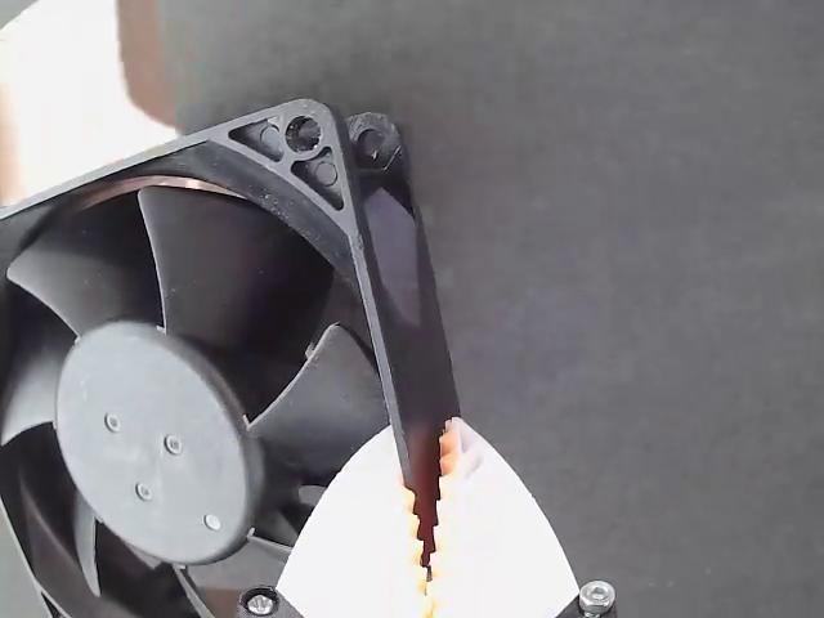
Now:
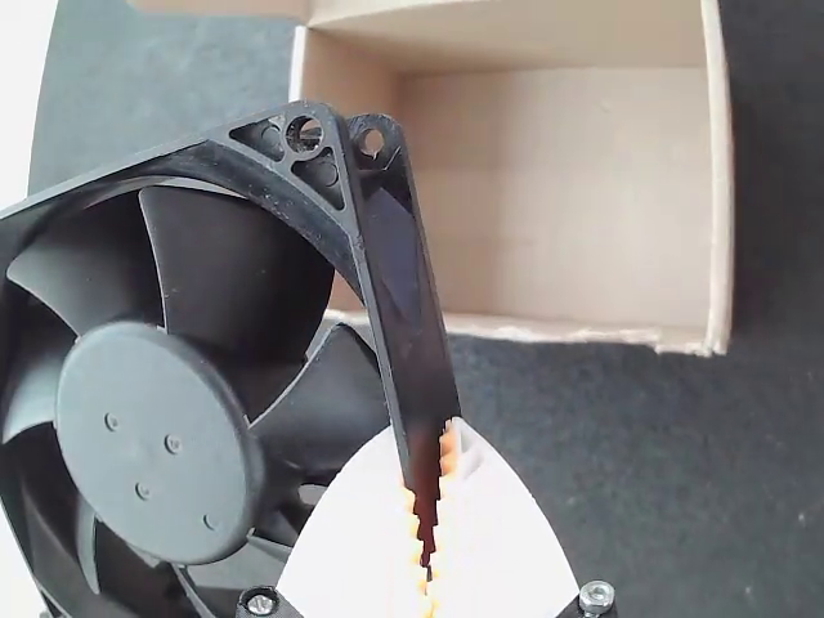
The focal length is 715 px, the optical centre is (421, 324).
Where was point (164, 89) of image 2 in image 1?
out of view
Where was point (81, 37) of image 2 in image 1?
out of view
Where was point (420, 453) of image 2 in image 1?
moved
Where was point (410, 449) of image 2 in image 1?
moved
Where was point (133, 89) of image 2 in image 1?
out of view
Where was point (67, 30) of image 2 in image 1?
out of view
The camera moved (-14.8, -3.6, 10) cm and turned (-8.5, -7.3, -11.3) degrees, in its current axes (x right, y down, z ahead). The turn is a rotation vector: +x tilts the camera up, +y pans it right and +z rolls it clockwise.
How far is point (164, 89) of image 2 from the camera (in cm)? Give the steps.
In image 1: out of view, so can't triangulate
Depth ≈ 45.4 cm
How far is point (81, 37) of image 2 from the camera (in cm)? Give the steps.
In image 1: out of view, so can't triangulate
Depth ≈ 51.4 cm
